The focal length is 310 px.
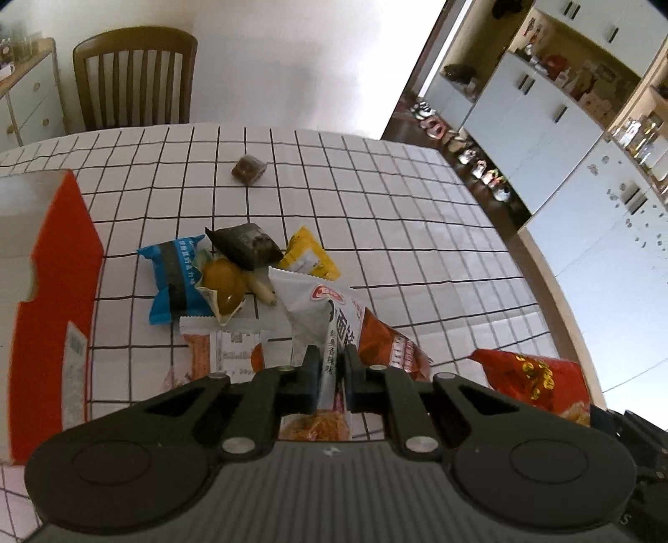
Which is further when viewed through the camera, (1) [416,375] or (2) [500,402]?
(1) [416,375]

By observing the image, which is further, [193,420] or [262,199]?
[262,199]

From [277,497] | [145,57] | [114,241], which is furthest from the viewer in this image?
[145,57]

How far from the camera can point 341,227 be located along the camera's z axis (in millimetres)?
341

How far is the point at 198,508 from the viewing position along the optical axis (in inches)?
1.51

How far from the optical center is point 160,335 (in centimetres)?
22.3

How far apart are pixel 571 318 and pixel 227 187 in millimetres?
1919

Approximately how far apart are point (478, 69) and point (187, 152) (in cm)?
281.7

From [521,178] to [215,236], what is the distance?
2089 millimetres

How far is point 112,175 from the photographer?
0.288 metres

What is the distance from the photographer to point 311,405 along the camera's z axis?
92 millimetres

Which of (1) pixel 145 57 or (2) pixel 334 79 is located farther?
(2) pixel 334 79

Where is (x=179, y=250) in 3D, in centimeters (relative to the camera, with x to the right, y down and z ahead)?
(-12.3, -2.2, 23.2)

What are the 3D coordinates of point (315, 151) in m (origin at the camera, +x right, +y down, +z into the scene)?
(-0.021, -0.173, 0.404)

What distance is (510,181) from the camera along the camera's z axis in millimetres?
1801

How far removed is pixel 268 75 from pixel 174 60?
323 millimetres

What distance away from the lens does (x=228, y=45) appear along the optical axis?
0.716 meters

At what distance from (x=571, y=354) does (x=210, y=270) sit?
191.0cm

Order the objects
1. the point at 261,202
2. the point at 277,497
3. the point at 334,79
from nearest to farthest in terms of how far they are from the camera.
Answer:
the point at 277,497
the point at 261,202
the point at 334,79

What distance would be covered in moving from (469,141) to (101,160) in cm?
243.8

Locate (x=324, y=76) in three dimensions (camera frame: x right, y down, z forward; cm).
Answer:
(-2.1, -68.3, 90.3)

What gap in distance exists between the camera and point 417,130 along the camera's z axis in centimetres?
219.0

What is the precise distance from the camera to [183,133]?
0.357 meters
